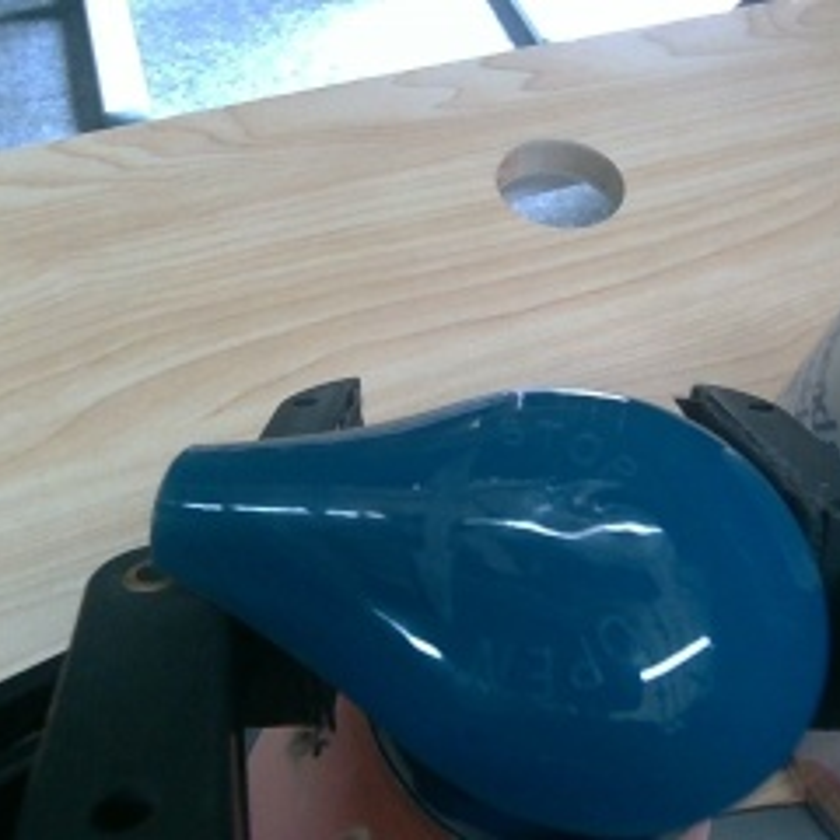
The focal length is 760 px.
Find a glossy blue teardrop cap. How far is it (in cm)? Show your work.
Position in the image: (519, 558)
Edge pixels: (326, 434), (790, 754)
Span in pixels = √((790 − 326)² + (754 − 434)²) = 564 px
Physical span ≈ 5.3 cm
Depth = focal length × physical span / span in pixels = 760 × 5.3 / 564 = 7.1 cm
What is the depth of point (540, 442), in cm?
7.7
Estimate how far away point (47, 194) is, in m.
0.277
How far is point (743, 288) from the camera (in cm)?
27.2
